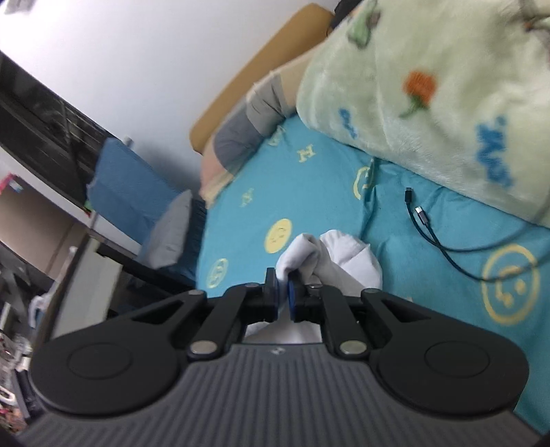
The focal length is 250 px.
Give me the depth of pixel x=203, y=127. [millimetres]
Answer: 1092 mm.
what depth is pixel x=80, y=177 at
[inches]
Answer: I'd estimate 57.7 in.
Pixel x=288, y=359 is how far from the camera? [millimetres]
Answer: That's 52 mm.
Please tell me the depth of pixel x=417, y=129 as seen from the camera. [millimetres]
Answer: Approximately 242 mm.
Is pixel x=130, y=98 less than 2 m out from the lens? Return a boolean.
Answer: true
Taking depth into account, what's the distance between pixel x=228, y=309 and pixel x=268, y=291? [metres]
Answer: It's about 0.026 m.
